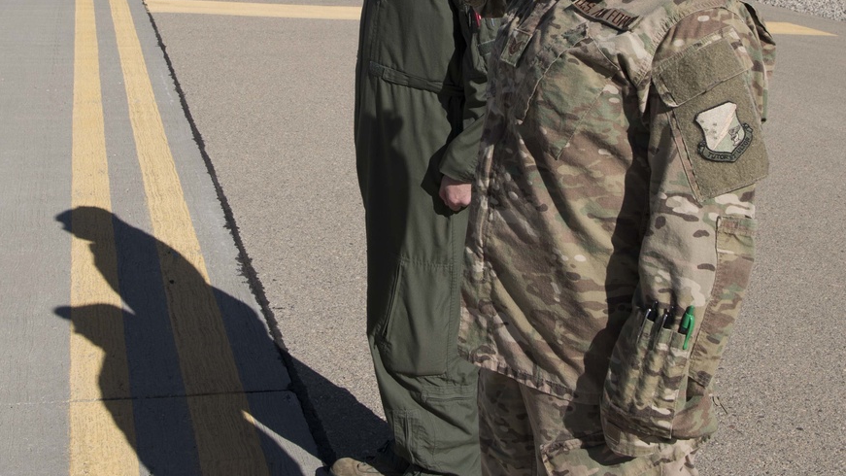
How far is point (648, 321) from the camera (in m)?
1.761
